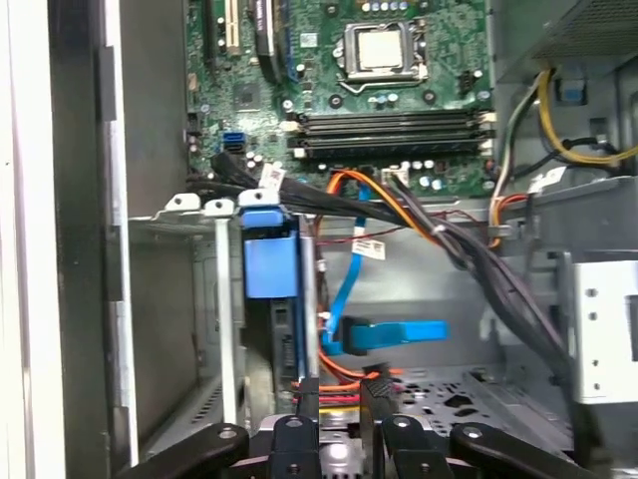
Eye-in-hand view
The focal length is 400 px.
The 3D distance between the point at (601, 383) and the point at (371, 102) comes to 24cm.
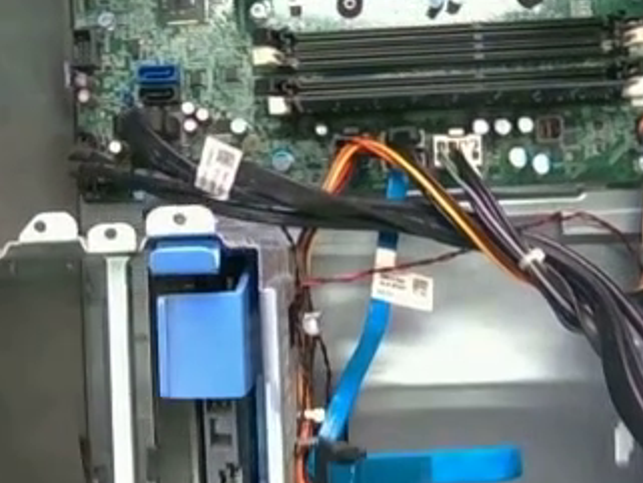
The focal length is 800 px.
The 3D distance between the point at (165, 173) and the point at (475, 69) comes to 14cm.
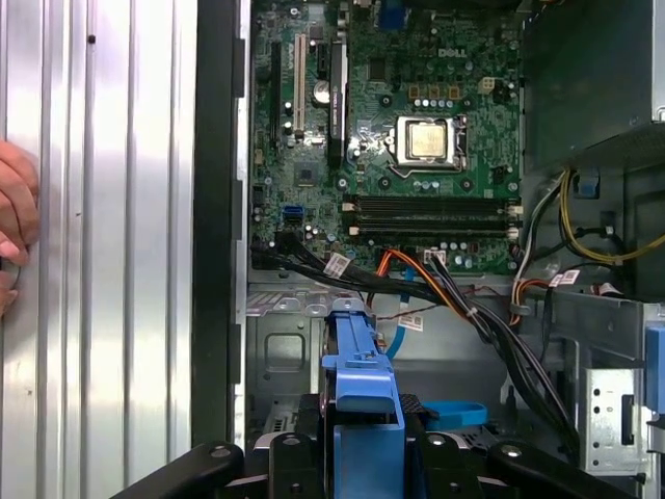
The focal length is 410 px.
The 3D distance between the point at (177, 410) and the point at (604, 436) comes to 34cm.
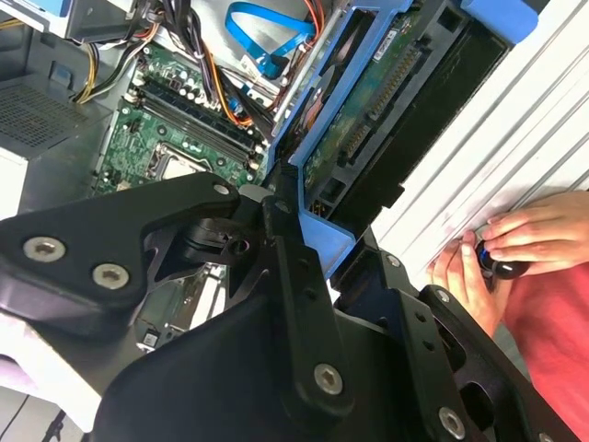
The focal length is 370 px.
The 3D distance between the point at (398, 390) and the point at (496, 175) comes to 45cm.
